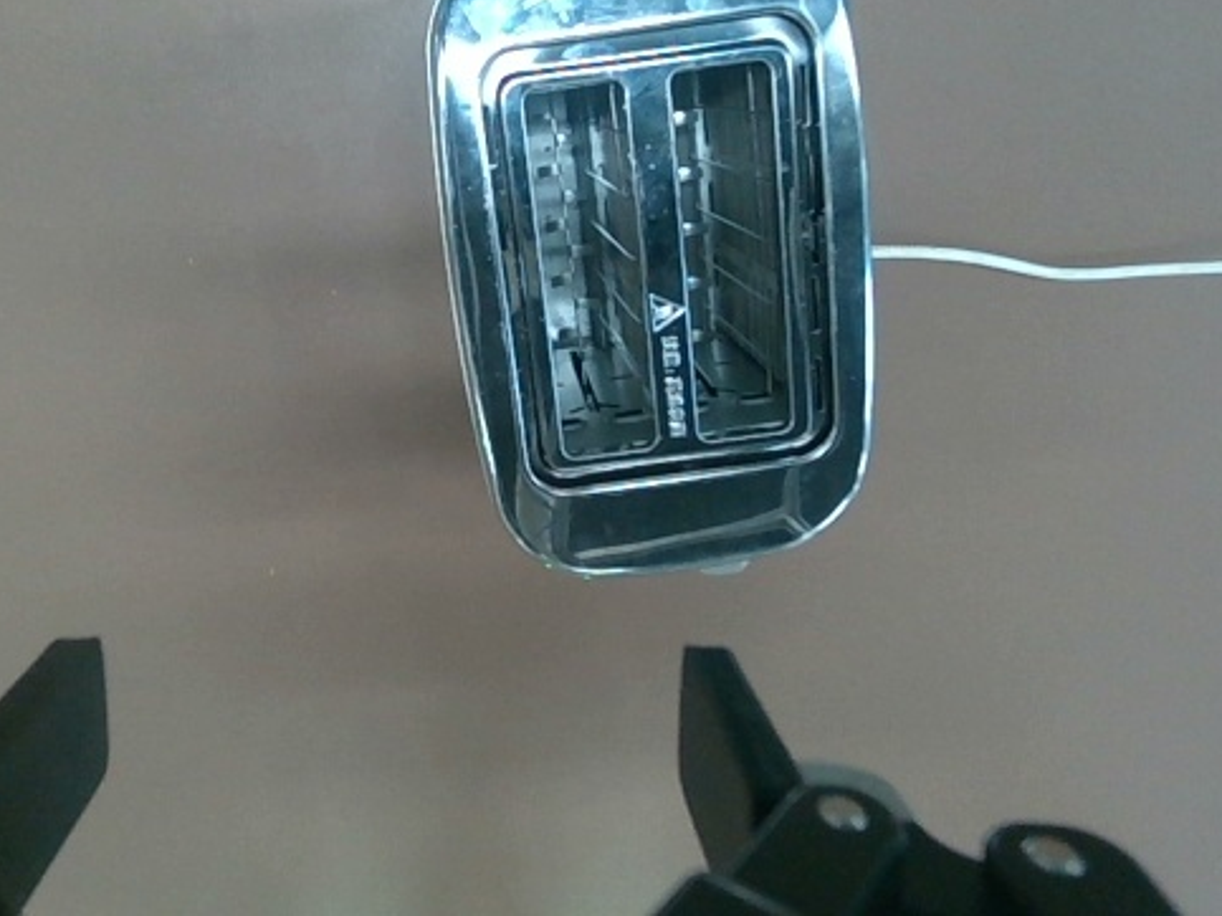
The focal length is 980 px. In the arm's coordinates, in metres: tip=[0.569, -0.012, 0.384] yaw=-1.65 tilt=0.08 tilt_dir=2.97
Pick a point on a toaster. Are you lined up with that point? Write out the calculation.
Toaster: at (651, 309)
Where the gripper would land: (445, 283)
Offset right in the picture ≈ 0.080 m
Offset up in the picture ≈ 0.020 m, ignoring height (the point only appears below the landing spot because of the viewpoint)
Picture right, in the arm's axes = (cos(yaw), sin(yaw)) = (cos(-1.65), sin(-1.65)) = (-0.079, -0.997)
Picture up, in the arm's axes = (-sin(yaw), cos(yaw)) = (0.997, -0.079)
Move = offset right * picture right + offset up * picture up = 0.080 * (-0.079, -0.997) + 0.020 * (0.997, -0.079) = (0.014, -0.081) m
Target = tip + move = (0.569, -0.012) + (0.014, -0.081) = (0.583, -0.093) m
Distance to move = sqrt(0.014^2 + (-0.081)^2) = 0.082 m
Lined up (within 0.02 m)? 0.082 >= 0.02, so no
